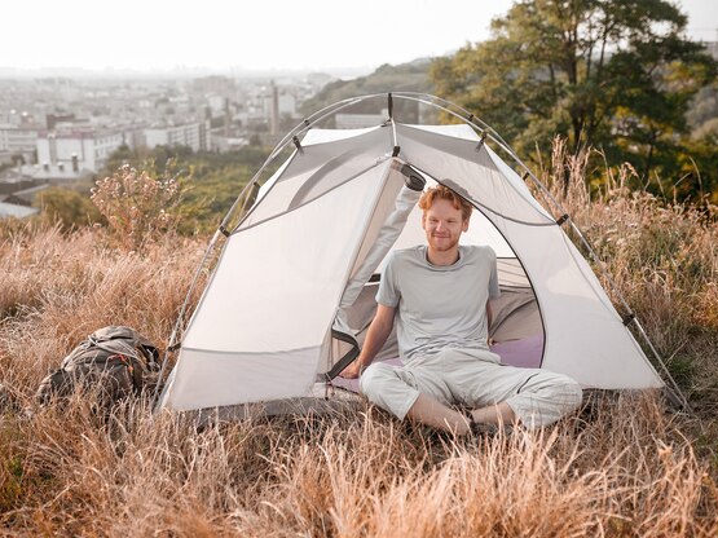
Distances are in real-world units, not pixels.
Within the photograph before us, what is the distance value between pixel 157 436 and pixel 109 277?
6.11ft

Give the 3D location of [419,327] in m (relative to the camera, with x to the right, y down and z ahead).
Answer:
(0.27, 0.26, 2.92)

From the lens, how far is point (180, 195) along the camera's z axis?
582 centimetres

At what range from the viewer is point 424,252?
3001mm

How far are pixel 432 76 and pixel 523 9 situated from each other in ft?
11.2

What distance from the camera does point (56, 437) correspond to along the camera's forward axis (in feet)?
7.98

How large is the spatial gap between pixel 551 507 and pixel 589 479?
1.56 ft

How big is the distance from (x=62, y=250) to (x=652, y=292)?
399cm

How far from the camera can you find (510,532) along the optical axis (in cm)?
178

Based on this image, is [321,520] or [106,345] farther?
[106,345]

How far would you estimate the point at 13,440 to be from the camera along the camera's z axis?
95.6 inches

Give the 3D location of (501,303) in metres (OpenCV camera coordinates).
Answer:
(0.80, 0.19, 3.75)

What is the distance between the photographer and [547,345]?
285 cm

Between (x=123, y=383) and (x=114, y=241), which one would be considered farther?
(x=114, y=241)

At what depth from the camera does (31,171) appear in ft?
123

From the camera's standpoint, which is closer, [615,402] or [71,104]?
[615,402]

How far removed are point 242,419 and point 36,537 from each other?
2.97 ft

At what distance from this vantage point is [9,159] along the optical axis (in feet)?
130

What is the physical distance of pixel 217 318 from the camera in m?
2.80

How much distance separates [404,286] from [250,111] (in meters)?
60.2

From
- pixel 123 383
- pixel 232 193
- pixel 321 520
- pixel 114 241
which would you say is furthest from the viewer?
pixel 232 193

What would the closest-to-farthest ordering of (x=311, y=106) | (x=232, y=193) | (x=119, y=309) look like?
(x=119, y=309) → (x=232, y=193) → (x=311, y=106)

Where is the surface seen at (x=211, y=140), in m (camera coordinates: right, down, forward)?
(-9.72, -8.48, 43.76)
